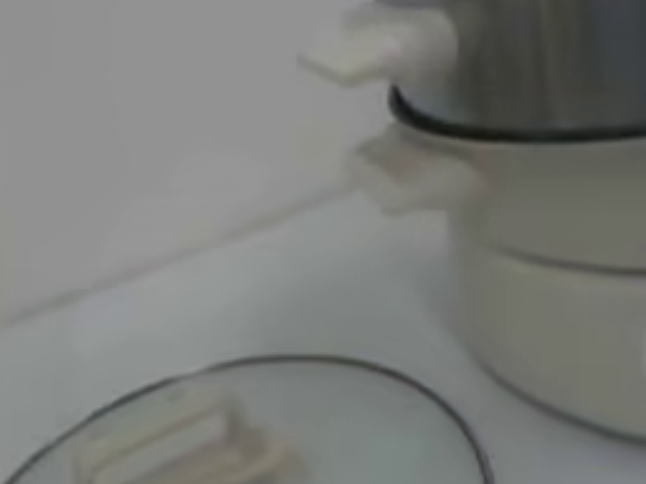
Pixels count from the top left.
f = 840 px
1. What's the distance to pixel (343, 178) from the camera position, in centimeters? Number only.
72.7
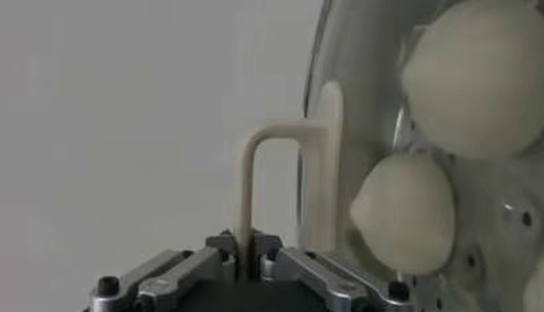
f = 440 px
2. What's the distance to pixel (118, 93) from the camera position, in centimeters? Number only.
43.7
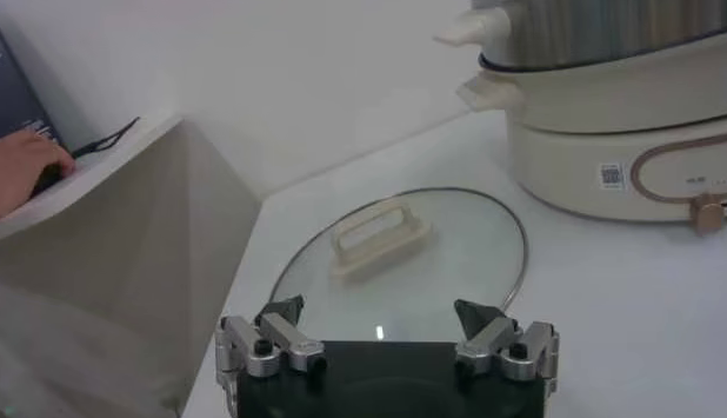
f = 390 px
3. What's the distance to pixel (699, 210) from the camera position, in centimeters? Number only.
28.0
